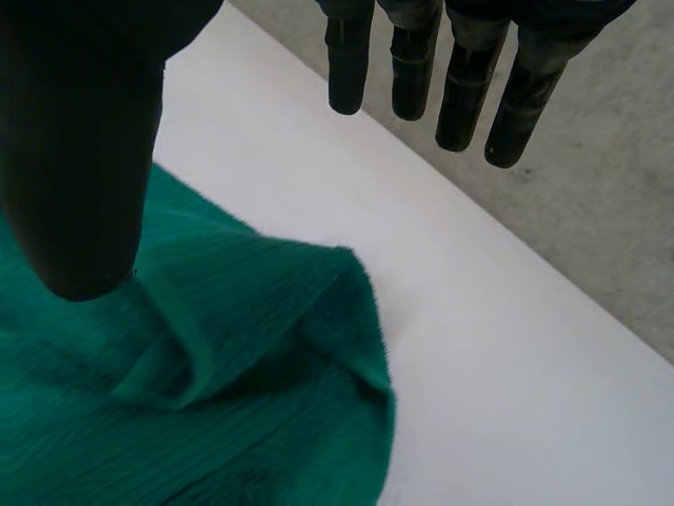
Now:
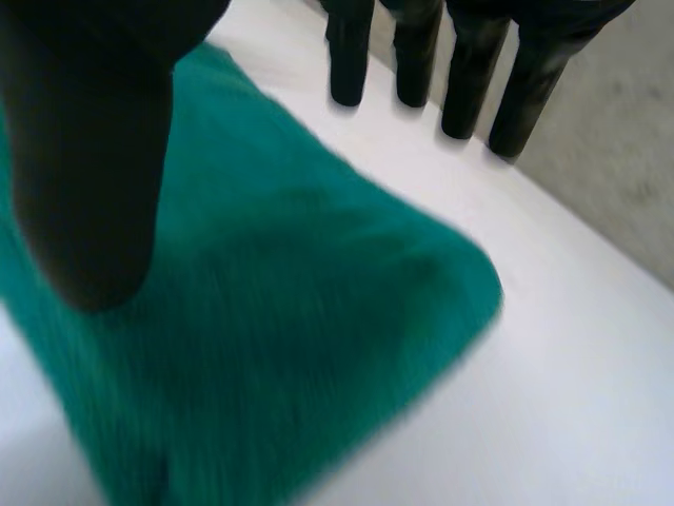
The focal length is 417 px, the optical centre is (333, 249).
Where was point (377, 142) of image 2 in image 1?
[253, 143]
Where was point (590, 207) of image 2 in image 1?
[479, 186]
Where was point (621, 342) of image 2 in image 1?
[484, 326]
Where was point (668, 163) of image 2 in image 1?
[542, 144]
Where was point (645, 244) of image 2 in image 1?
[527, 219]
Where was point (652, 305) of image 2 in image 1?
[526, 280]
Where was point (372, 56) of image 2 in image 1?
[268, 36]
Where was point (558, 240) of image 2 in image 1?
[442, 227]
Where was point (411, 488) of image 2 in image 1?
out of view
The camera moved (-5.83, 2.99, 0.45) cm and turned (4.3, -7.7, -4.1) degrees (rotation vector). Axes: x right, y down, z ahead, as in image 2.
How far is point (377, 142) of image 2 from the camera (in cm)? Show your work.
Match in image 1: (253, 143)
Lens distortion: small
Without the rotation = (253, 143) rotated by (-4.3, 7.7, 4.1) degrees = (317, 174)
Disparity in x = 317 - 377 = -60 px
Pixels from centre = 317 - 333 = -16 px
Depth = (focal length * move right - pixels from centre * move ahead) / disparity = (417 * (-5.83) - (-16) * 0.45) / (-60) = (-2431.11 - (-7.2)) / (-60) = -2423.91 / (-60) = 40.4 cm
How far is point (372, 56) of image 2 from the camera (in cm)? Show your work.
Match in image 1: (268, 36)
Lens distortion: small
Without the rotation = (268, 36) rotated by (-4.3, 7.7, 4.1) degrees = (339, 74)
Disparity in x = 339 - 372 = -33 px
Pixels from centre = 339 - 333 = 6 px
Depth = (focal length * move right - pixels from centre * move ahead) / disparity = (417 * (-5.83) - 6 * 0.45) / (-33) = (-2431.11 - 2.7) / (-33) = -2433.81 / (-33) = 73.8 cm
